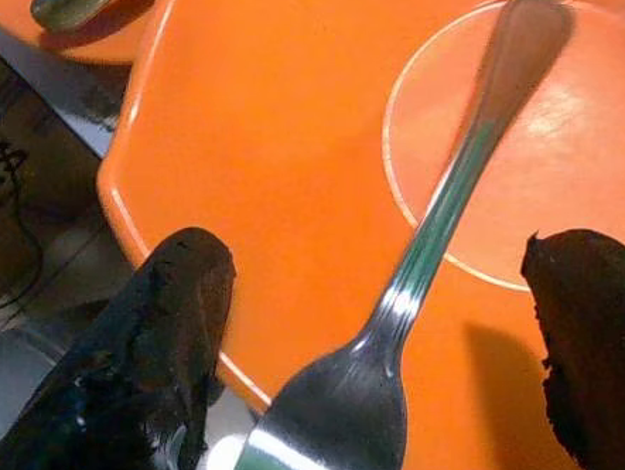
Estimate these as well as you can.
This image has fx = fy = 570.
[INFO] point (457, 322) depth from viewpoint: 13.6cm.
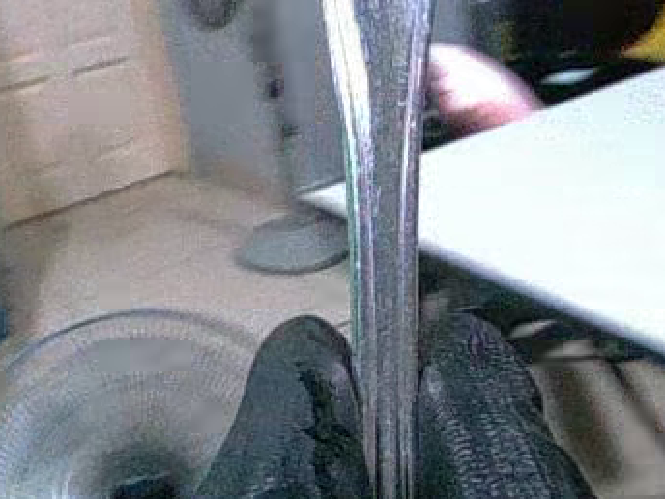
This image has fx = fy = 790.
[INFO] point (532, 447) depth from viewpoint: 6.8cm.
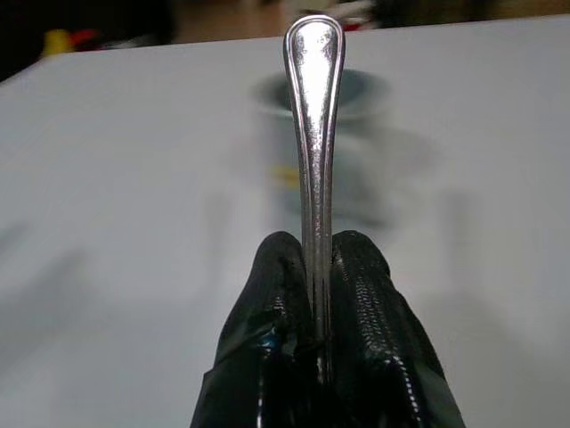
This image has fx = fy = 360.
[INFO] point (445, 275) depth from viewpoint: 20.5cm.
